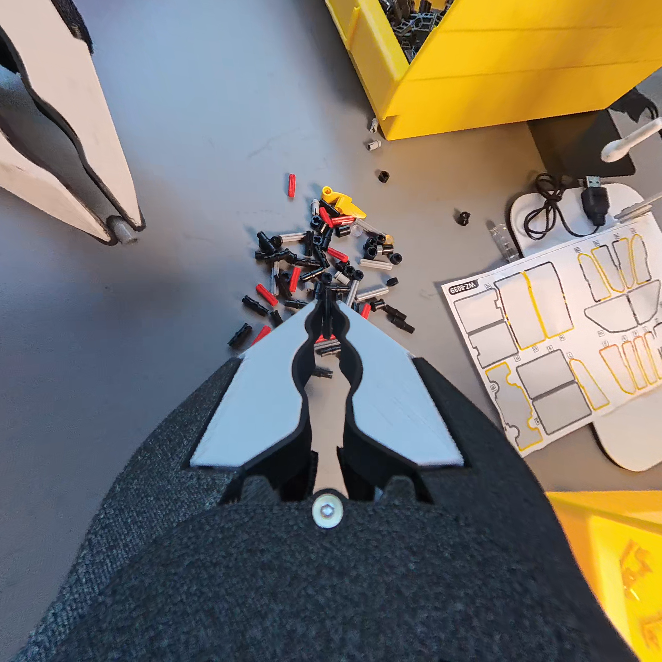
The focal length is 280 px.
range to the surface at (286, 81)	21.3 centimeters
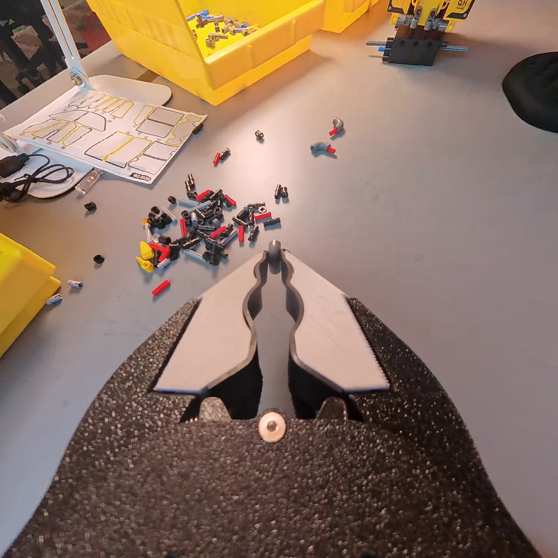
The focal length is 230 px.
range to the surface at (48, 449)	15.0 centimeters
